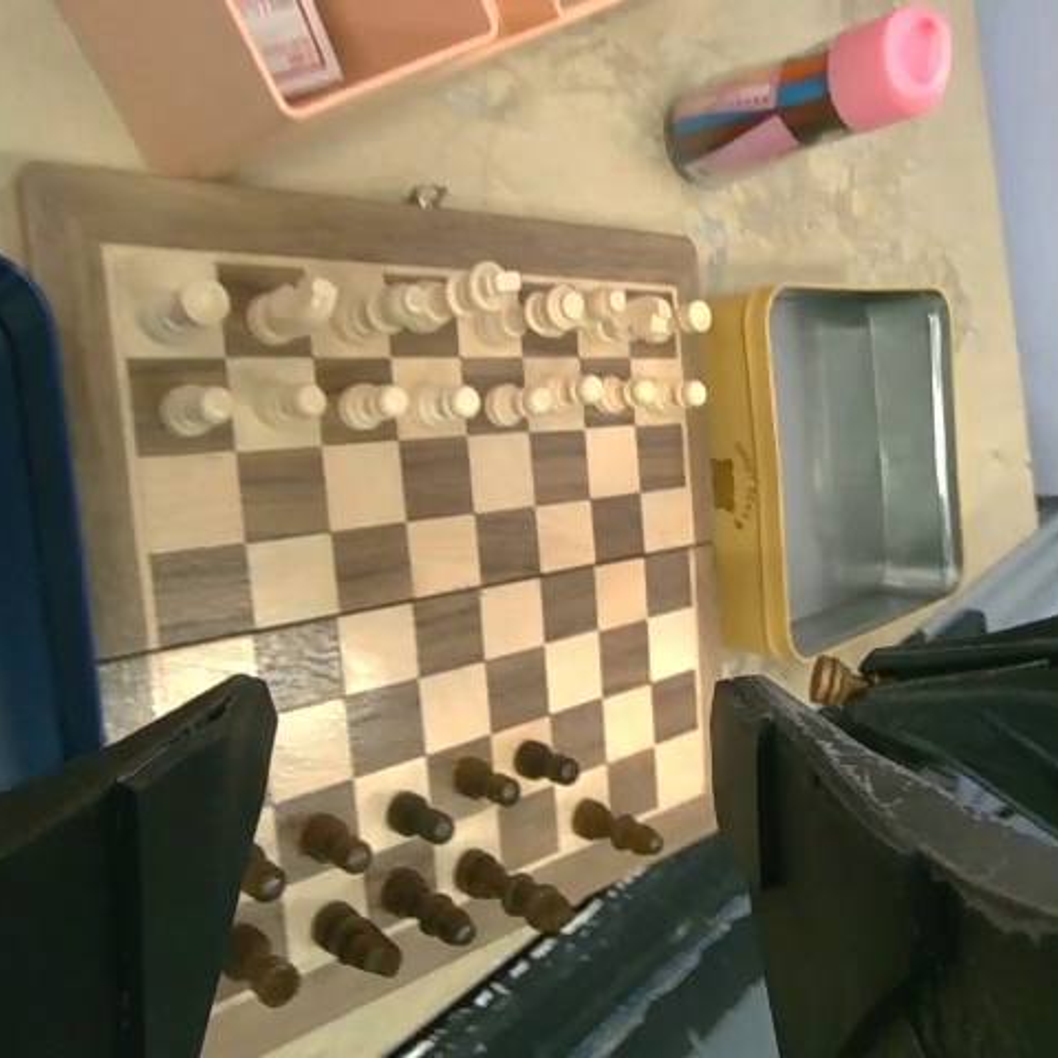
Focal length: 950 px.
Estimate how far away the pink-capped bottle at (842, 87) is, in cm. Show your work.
True size ≈ 13.3 cm
Edge pixels: (670, 157), (950, 45)
Apparent size = √((950 - 670)² + (157 - 45)²) = 302 px
Depth = focal length × true size / apparent size = 950 × 13.3 / 302 = 41.8 cm
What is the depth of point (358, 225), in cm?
32.9
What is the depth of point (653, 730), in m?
0.435
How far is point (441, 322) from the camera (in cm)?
34.1
